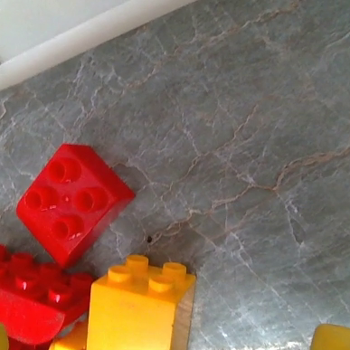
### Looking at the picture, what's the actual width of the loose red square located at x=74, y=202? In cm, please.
4.3 cm, roughly.

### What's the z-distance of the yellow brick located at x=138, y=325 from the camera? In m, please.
Its depth is about 0.121 m.

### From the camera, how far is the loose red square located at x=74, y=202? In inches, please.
The loose red square located at x=74, y=202 sits about 5.3 in away.

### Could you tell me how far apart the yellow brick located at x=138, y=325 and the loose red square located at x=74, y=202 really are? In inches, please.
About 2.0 in apart.

